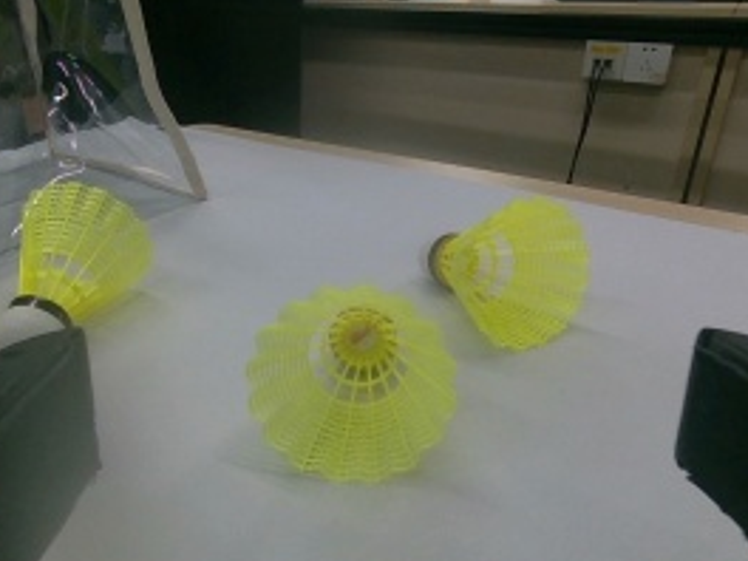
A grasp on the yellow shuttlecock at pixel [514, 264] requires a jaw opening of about 5.9 cm.
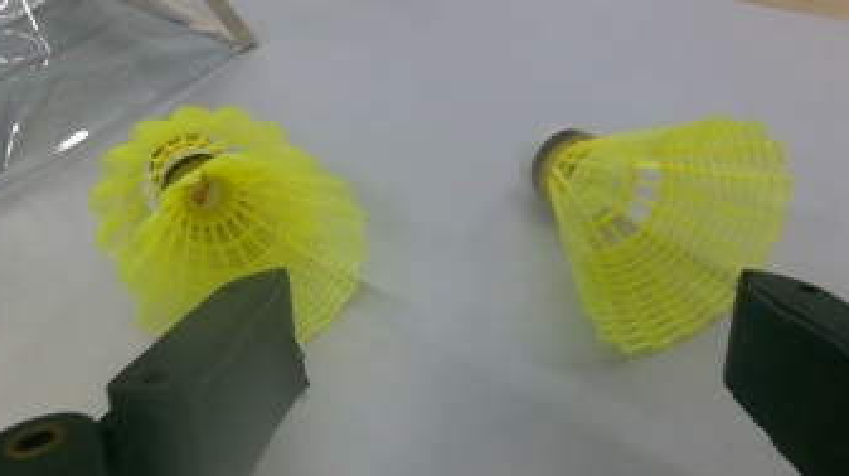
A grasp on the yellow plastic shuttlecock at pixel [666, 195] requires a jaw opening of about 5.8 cm.
